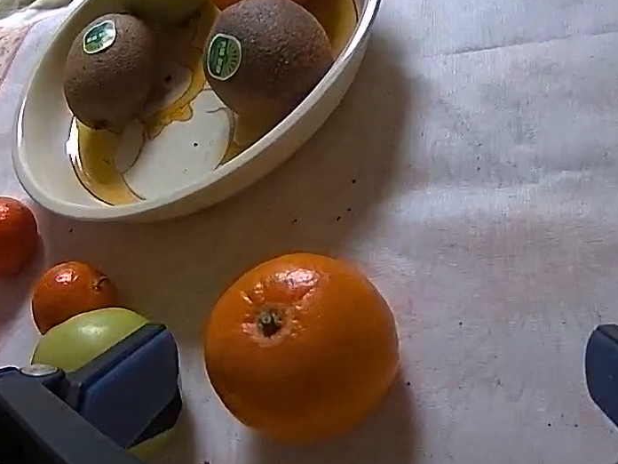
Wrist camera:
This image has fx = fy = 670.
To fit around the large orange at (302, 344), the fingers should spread 0.059 m.
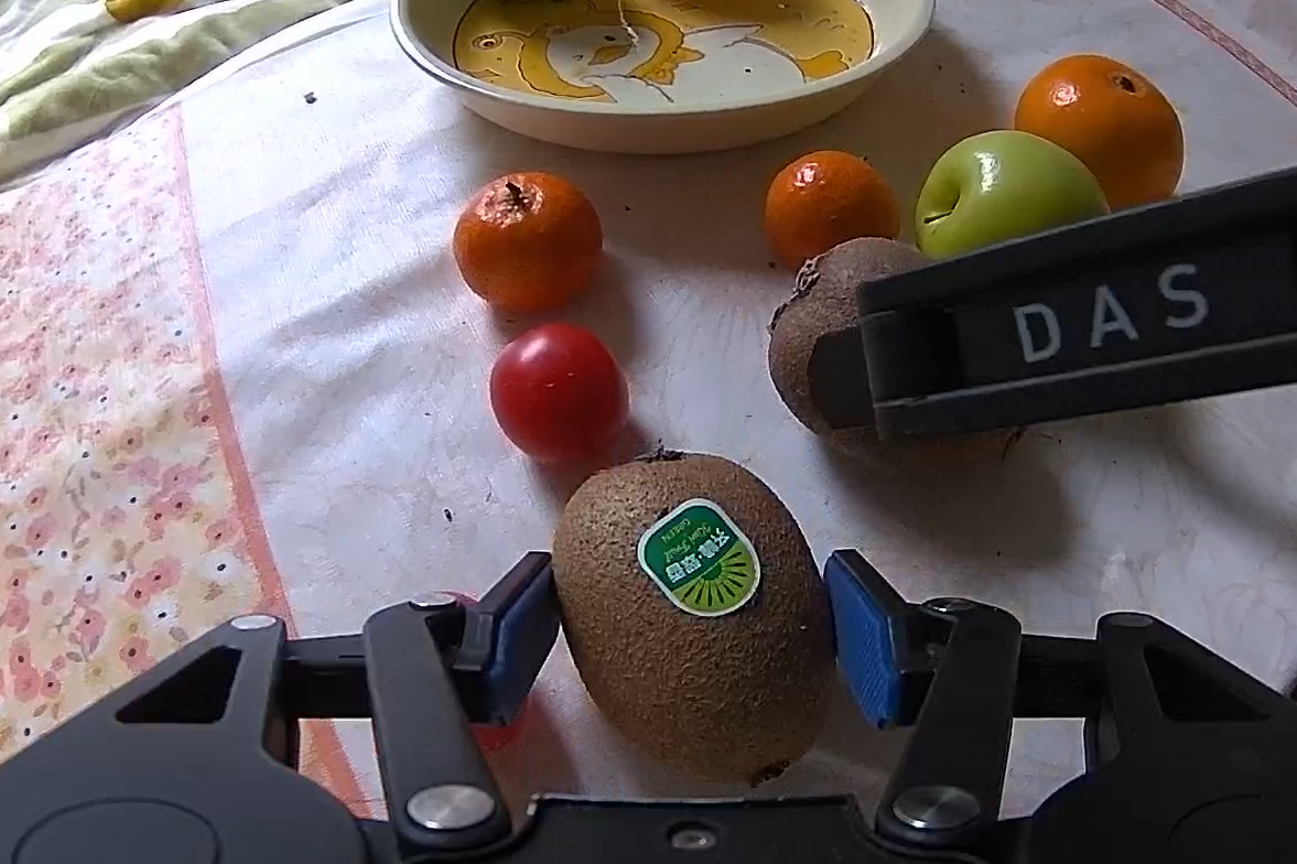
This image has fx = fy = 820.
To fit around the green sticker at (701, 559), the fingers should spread 0.020 m.
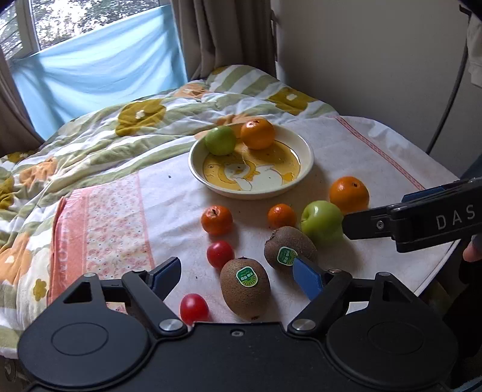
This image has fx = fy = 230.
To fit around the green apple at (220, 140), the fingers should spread 0.055 m.
